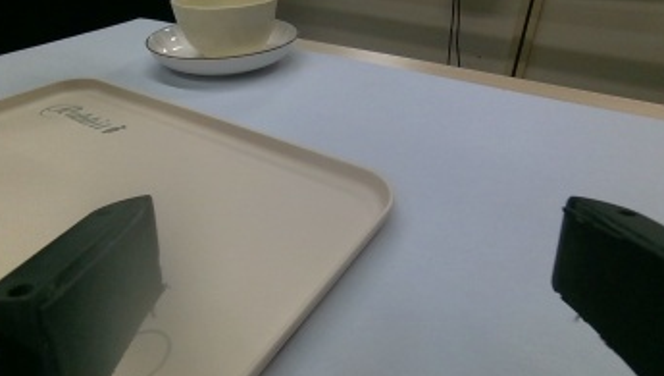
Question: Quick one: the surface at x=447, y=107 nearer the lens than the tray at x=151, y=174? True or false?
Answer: False.

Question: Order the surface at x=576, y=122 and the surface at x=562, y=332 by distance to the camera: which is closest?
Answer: The surface at x=562, y=332 is nearer.

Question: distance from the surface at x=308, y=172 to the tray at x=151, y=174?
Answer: It's about 11.5 centimetres.

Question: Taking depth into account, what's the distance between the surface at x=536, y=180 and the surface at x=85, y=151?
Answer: Close to 34.3 centimetres.

